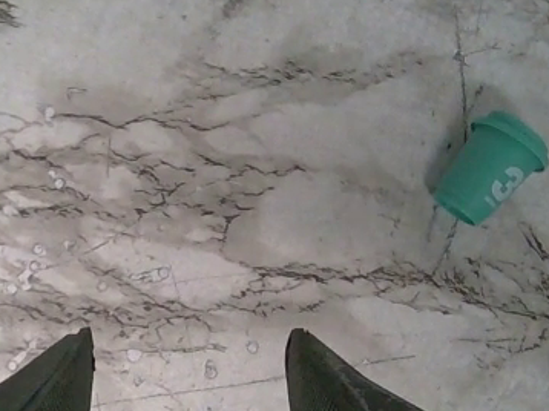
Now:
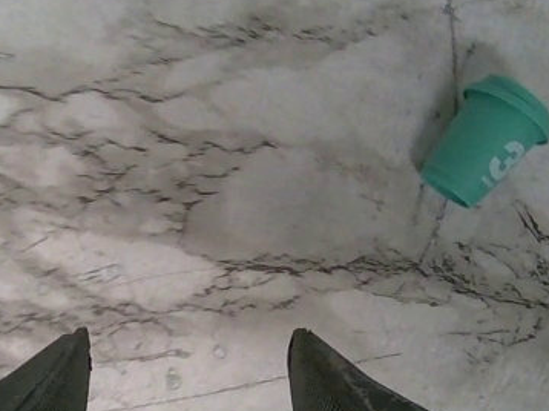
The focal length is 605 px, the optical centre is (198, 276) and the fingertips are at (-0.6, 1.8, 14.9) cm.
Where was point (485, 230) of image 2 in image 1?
[493, 248]
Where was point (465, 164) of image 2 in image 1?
[471, 187]
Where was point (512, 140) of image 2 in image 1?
[512, 166]
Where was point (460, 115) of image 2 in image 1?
[468, 145]
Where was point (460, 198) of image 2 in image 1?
[468, 217]
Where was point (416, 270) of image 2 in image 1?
[429, 281]
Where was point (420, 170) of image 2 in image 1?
[433, 193]
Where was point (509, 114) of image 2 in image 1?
[510, 144]
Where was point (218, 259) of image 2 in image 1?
[253, 266]
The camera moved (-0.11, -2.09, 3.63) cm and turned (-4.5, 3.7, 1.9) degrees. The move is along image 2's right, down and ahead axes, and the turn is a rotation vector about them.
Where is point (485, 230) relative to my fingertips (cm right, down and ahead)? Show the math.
In image 1: (493, 248)
Lens distortion: small
Corrected for the turn = (493, 248) rotated by (4.5, -3.7, -1.9) degrees = (446, 193)
Parallax in x = 446 - 485 = -39 px
Pixels from centre = 446 - 198 = 248 px
Depth = (focal length × move right - pixels from centre × move ahead) / parallax = (605 × (-0.11) - 248 × 3.63) / (-39) = (-66.55 - 900.24) / (-39) = -966.79 / (-39) = 24.8 cm
Right of the camera = (x - centre x) × depth / focal length = (485 - 198) × 24.8 / 605 = 11.8 cm
Down from the camera = (y - centre y) × depth / focal length = (230 - 276) × 24.8 / 605 = -1.9 cm
From the fingertips = (right, down, depth) - fingertips = (11.8, -1.9, 24.8) - (-0.6, 1.8, 14.9) = (12.4, -3.7, 9.9) cm
Between the fingers? no
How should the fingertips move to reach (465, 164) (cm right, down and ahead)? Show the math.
In image 1: (471, 187)
Lens distortion: small
Corrected for the turn = (471, 187) rotated by (4.5, -3.7, -1.9) degrees = (425, 132)
Parallax in x = 425 - 465 = -40 px
Pixels from centre = 425 - 198 = 227 px
Depth = (focal length × move right - pixels from centre × move ahead) / parallax = (605 × (-0.11) - 227 × 3.63) / (-40) = (-66.55 - 824.01) / (-40) = -890.56 / (-40) = 22.3 cm
Right of the camera = (x - centre x) × depth / focal length = (465 - 198) × 22.3 / 605 = 9.8 cm
Down from the camera = (y - centre y) × depth / focal length = (164 - 276) × 22.3 / 605 = -4.1 cm
From the fingertips = (right, down, depth) - fingertips = (9.8, -4.1, 22.3) - (-0.6, 1.8, 14.9) = (10.4, -5.9, 7.4) cm
Between the fingers? no
